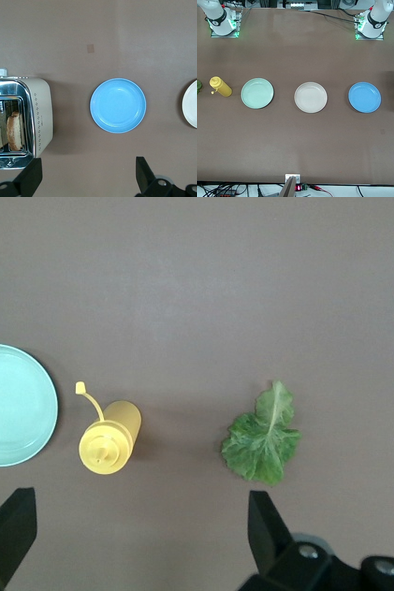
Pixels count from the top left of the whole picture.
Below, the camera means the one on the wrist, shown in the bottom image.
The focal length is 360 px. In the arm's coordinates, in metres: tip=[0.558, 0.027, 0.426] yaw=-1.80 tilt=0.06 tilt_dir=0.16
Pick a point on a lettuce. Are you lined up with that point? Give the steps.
Lettuce: pixel (261, 439)
Spot straight below the gripper: (166, 388)
Gap right in the image ≈ 0.151 m
Gap up in the image ≈ -0.082 m
Image right, in the arm's axes = (cos(yaw), sin(yaw)) = (cos(-1.80), sin(-1.80)) = (-0.227, -0.974)
Image up, in the arm's axes = (-sin(yaw), cos(yaw)) = (0.974, -0.227)
Move = gap right * image right + gap up * image up = 0.151 * (-0.227, -0.974) + (-0.082) * (0.974, -0.227) = (-0.114, -0.128) m
Goal = tip + move = (0.558, 0.027) + (-0.114, -0.128) = (0.444, -0.101) m
Length of the move = sqrt((-0.114)^2 + (-0.128)^2) = 0.171 m
Lined up (within 0.02 m)? 0.171 >= 0.02, so no
